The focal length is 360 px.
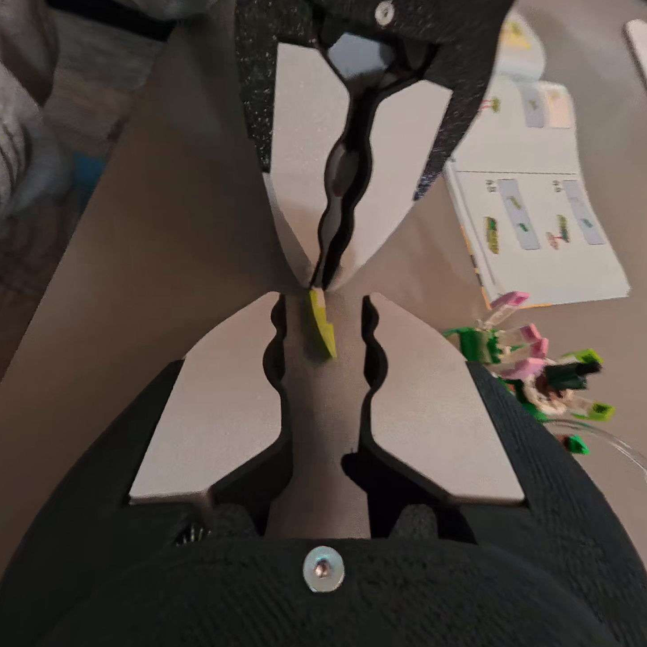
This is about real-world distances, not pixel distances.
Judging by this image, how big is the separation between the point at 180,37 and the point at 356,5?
0.147m

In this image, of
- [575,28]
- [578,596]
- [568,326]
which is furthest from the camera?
[575,28]

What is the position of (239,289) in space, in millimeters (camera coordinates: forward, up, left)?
(169, 16, 39)

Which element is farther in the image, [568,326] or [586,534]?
[568,326]

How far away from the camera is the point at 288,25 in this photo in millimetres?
114

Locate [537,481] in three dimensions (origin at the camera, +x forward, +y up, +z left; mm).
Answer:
(65, -29, -39)

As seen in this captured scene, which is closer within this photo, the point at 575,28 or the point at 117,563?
the point at 117,563

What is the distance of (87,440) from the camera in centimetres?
13.4

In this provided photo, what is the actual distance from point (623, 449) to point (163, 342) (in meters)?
0.255

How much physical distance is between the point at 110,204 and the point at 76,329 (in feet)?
0.197

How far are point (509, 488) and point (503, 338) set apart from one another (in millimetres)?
130

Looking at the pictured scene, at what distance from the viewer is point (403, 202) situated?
148 mm

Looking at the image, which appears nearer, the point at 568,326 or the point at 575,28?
the point at 568,326

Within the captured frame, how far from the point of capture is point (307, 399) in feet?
0.534

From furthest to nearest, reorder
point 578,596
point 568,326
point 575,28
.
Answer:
1. point 575,28
2. point 568,326
3. point 578,596

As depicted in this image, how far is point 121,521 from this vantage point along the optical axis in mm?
60

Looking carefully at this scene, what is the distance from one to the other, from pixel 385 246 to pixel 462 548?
16.9 centimetres

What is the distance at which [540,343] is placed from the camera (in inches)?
6.19

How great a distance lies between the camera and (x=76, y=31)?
1.029m

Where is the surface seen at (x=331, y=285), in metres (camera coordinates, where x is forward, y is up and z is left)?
(0.169, 0.018, -0.004)

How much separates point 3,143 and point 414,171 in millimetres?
162

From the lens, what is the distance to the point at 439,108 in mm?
132

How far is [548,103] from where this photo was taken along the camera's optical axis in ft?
0.878
